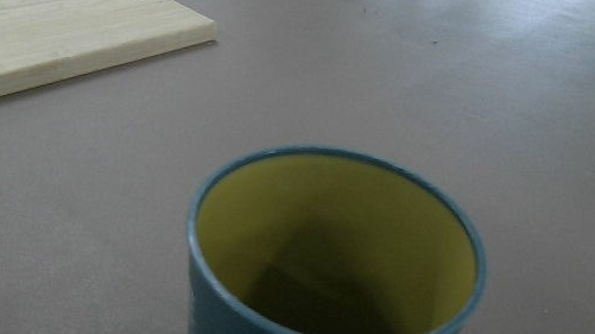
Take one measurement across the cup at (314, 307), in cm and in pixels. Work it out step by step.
Physical span: about 7.0 cm
Edge pixels: (191, 307), (473, 307)
Span in pixels = 473 - 191 = 282 px
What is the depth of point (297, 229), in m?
0.200
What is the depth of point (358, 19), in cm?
58.2
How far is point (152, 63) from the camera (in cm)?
44.1
